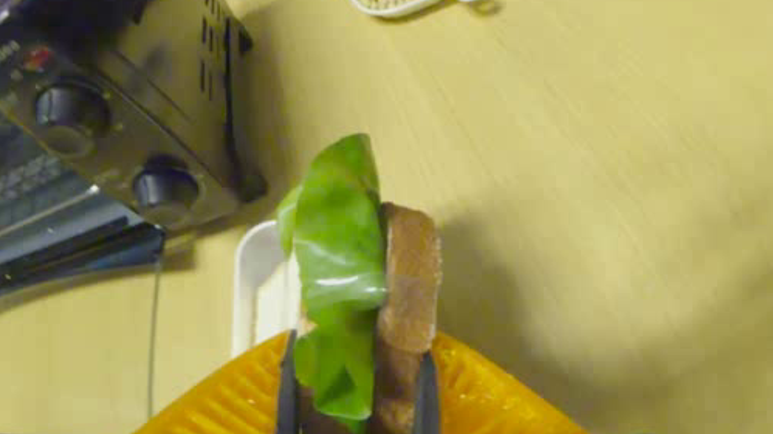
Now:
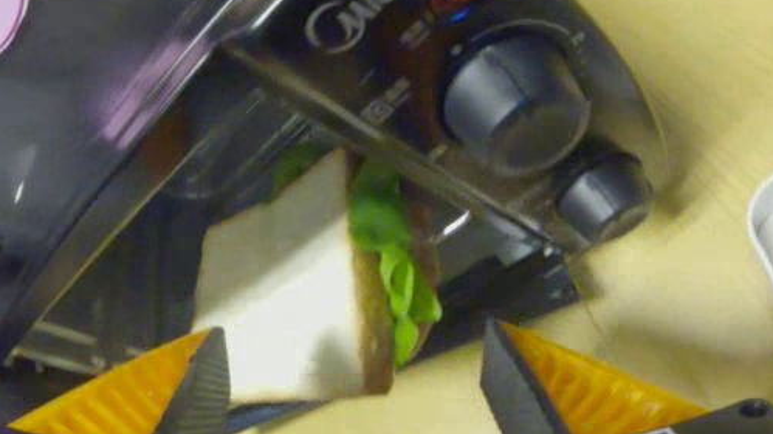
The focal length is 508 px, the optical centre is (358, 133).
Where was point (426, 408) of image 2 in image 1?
[64, 323]
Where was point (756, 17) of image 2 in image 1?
[386, 109]
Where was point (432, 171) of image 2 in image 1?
[38, 153]
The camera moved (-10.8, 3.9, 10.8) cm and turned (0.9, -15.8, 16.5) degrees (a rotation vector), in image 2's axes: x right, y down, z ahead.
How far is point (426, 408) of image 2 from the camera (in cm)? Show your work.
Same point in image 1: (64, 323)
Lens distortion: too large to triangulate
Depth ≈ 23.1 cm
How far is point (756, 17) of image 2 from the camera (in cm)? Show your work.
Same point in image 1: (386, 109)
Lens distortion: too large to triangulate
Depth ≈ 19.7 cm
